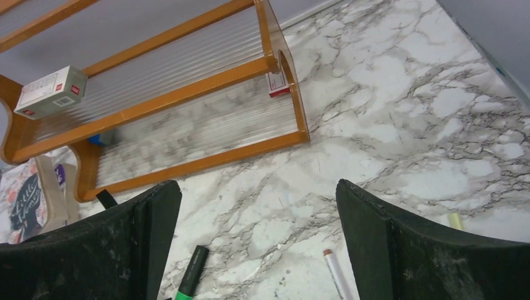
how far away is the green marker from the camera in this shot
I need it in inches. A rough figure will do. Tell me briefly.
Maybe 17 in.
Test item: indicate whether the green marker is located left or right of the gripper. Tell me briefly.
Hmm, left.
